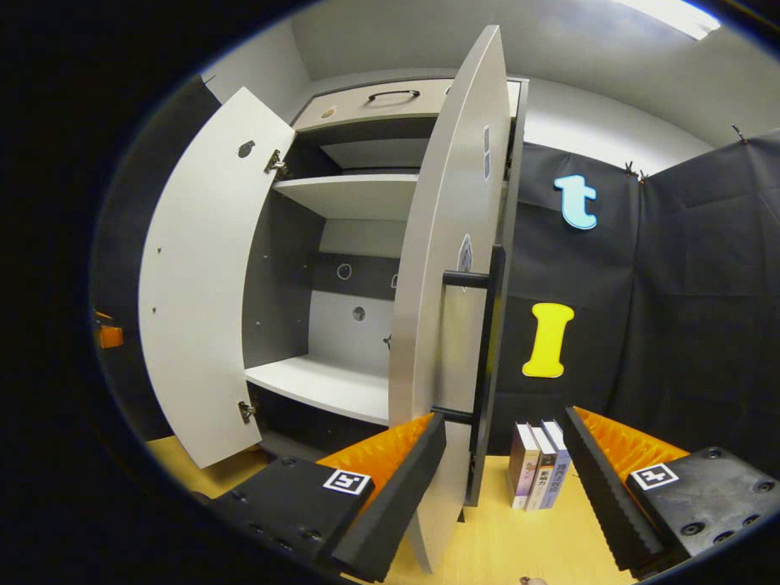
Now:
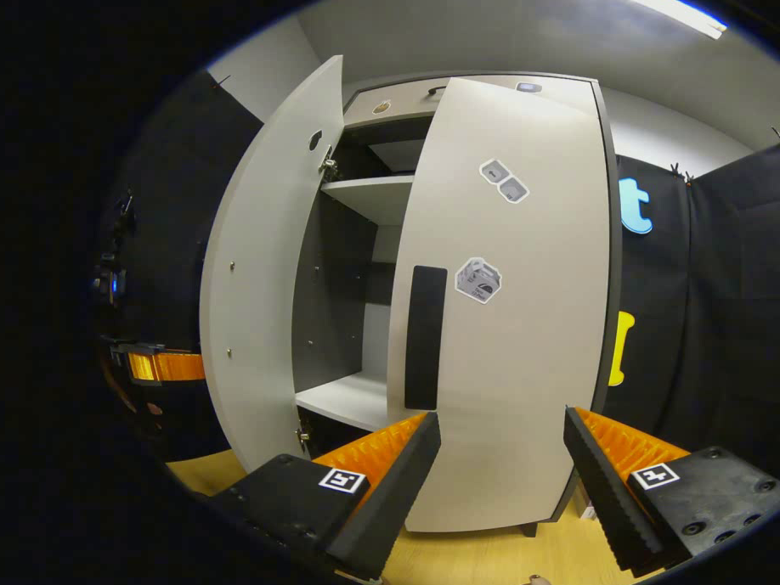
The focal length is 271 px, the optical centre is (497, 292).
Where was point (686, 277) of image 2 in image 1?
[630, 272]
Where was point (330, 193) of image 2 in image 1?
[281, 190]
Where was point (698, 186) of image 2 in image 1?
[649, 183]
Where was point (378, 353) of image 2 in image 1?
[325, 337]
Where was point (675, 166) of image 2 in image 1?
[629, 164]
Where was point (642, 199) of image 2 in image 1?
[589, 195]
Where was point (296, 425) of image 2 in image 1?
[244, 399]
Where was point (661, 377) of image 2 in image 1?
[603, 370]
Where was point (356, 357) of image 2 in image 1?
[302, 340]
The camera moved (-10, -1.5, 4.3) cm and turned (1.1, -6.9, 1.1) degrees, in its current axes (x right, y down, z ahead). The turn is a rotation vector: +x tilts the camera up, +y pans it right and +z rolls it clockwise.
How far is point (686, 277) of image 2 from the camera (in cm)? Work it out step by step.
In image 1: (630, 272)
Lens distortion: too large to triangulate
Depth: about 90.3 cm
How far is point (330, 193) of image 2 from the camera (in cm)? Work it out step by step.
In image 1: (281, 190)
Lens distortion: too large to triangulate
Depth: about 42.2 cm
